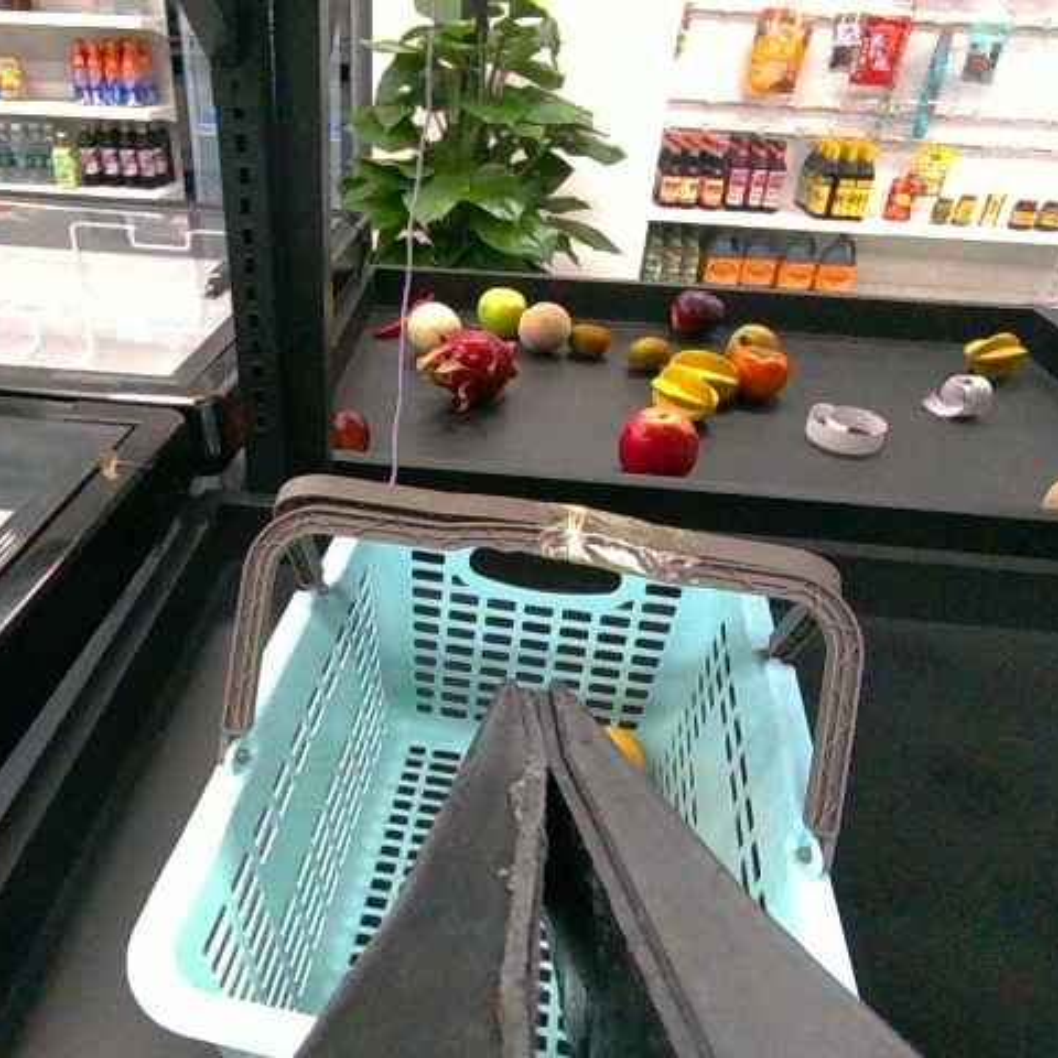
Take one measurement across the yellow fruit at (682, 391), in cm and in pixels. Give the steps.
True size ≈ 9.2 cm
Edges: (656, 380), (715, 405)
Size in the image = √((715 - 656)² + (405 - 380)²) = 64 px
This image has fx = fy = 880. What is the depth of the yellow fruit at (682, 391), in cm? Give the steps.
Distance from the camera = focal length · true size / size in the image = 880 · 9.2 / 64 = 126.5 cm
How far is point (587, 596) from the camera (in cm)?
62.5
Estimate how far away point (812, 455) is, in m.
1.202
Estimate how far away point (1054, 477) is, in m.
1.171
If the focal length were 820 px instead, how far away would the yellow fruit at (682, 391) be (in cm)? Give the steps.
Distance from the camera = focal length · true size / size in the image = 820 · 9.2 / 64 = 117.9 cm
